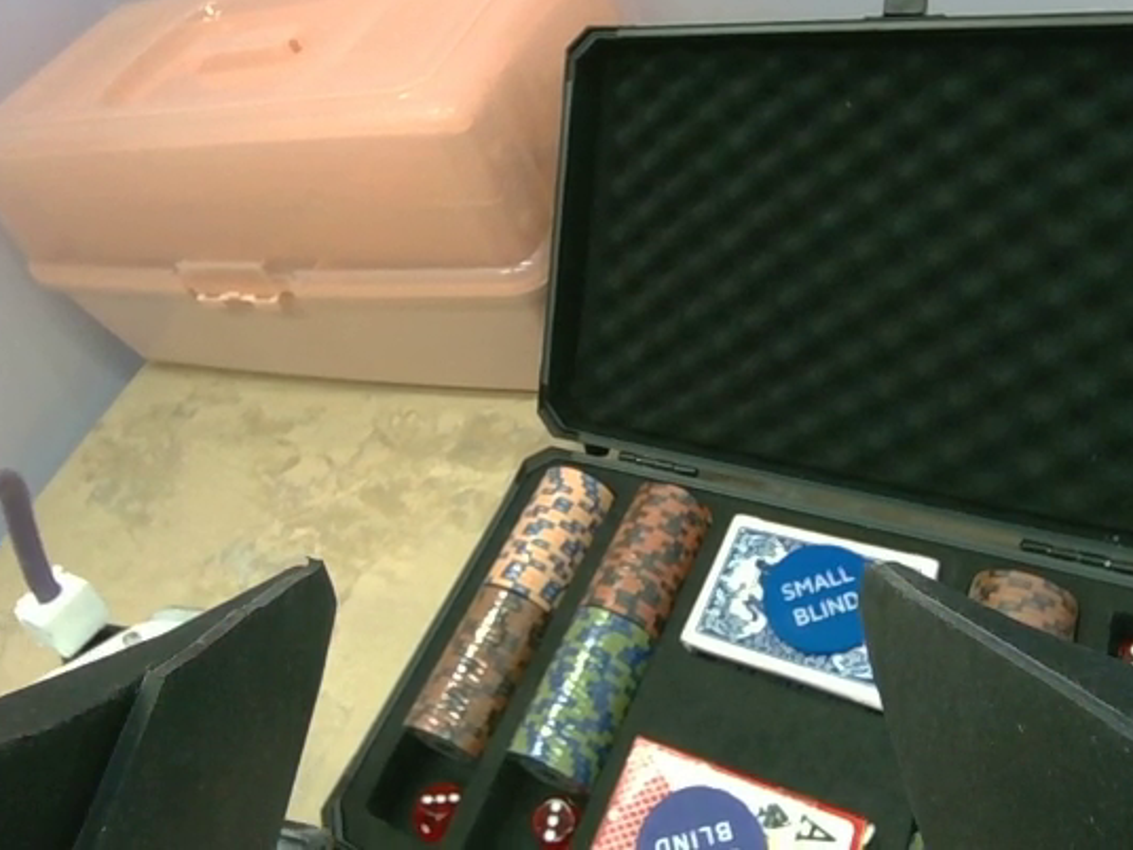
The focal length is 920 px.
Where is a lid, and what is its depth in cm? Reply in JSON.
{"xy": [958, 246], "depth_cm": 39.6}
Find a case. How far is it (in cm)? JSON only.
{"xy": [261, 172], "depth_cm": 50.0}
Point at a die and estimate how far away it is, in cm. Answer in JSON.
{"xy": [434, 808], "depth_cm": 37.5}
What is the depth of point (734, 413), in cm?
45.2
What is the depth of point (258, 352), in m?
0.64
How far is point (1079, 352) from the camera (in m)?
0.38
